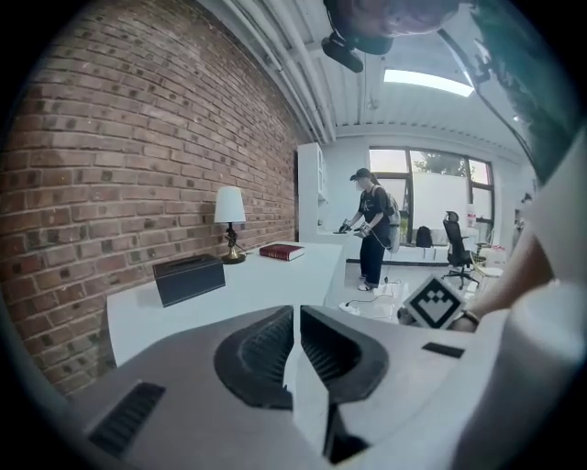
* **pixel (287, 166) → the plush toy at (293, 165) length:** No plush toy in this image
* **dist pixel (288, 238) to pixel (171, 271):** 1.35 m
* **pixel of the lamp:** (229, 212)
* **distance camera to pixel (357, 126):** 2.27 m
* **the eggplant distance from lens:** Not in the image
